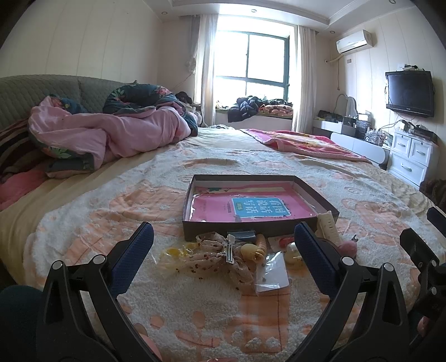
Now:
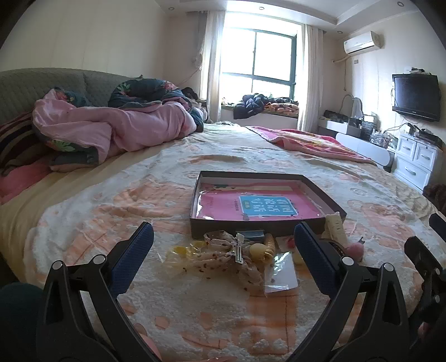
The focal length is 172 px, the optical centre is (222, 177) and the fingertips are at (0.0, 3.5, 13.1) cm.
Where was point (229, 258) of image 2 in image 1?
[220, 259]
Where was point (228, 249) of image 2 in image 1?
[219, 250]
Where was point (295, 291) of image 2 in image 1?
[287, 290]
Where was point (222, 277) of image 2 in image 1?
[213, 277]
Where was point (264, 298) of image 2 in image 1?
[256, 297]
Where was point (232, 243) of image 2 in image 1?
[223, 244]
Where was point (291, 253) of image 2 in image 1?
[282, 252]
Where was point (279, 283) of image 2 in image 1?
[270, 282]
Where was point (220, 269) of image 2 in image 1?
[212, 270]
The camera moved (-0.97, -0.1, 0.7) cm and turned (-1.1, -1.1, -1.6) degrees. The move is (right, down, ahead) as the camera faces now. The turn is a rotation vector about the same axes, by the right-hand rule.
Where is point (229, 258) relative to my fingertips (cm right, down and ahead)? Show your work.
In image 1: (220, 259)
Lens distortion: small
Without the rotation = (220, 259) rotated by (1.1, 1.1, 1.6) degrees = (221, 255)
Parallax in x = 221 - 229 = -8 px, too small to triangulate
Depth by eye ≈ 18.8 cm
Right of the camera ≈ 0.8 cm
Down from the camera ≈ 9.7 cm
From the fingertips = (right, down, depth) - fingertips = (0.8, 9.7, 18.8) - (0.0, 3.5, 13.1) = (0.8, 6.2, 5.7) cm
Between the fingers? no
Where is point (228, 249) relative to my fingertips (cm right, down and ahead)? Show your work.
In image 1: (219, 250)
Lens distortion: small
Without the rotation = (219, 250) rotated by (1.1, 1.1, 1.6) degrees = (220, 246)
Parallax in x = 220 - 228 = -8 px, too small to triangulate
Depth by eye ≈ 20.4 cm
Right of the camera ≈ 0.8 cm
Down from the camera ≈ 9.1 cm
From the fingertips = (right, down, depth) - fingertips = (0.8, 9.1, 20.4) - (0.0, 3.5, 13.1) = (0.8, 5.6, 7.3) cm
Between the fingers? no
